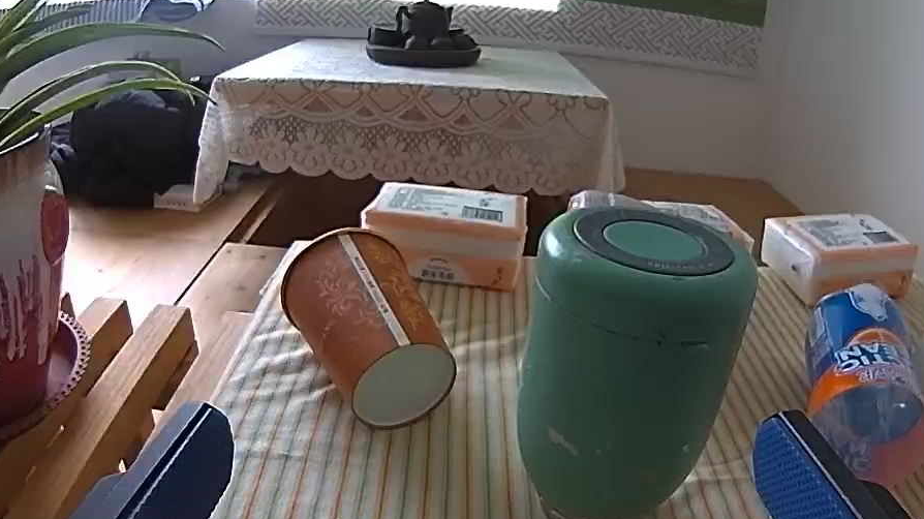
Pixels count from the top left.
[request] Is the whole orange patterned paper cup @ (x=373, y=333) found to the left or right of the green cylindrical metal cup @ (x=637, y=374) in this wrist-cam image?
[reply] left
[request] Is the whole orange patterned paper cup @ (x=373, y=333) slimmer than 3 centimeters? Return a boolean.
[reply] false
